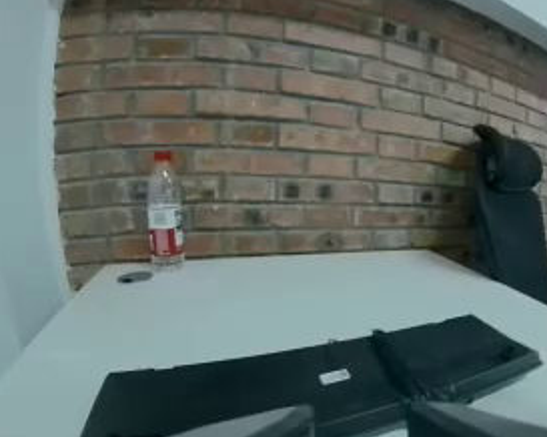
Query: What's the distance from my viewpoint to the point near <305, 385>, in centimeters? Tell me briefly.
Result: Roughly 24.2 cm from the viewpoint.
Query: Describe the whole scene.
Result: A white table stands in front of a brick wall, with a black office-style chair partly visible on the right. A clear bottle with a red cap and a red and white label stands near the back left of the table, and a long, flat black item with a small white label lies across the front. The tips of a gripper show at the bottom edge.
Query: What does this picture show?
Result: It shows a white table against a brick wall, with a clear plastic bottle and a long black folded item on it.
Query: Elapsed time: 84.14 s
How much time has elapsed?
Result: 84.14 s
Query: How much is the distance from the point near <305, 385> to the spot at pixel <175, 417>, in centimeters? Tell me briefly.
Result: Just about 11.4 cm.
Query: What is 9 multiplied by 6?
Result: 9 multiplied by 6 is 54.
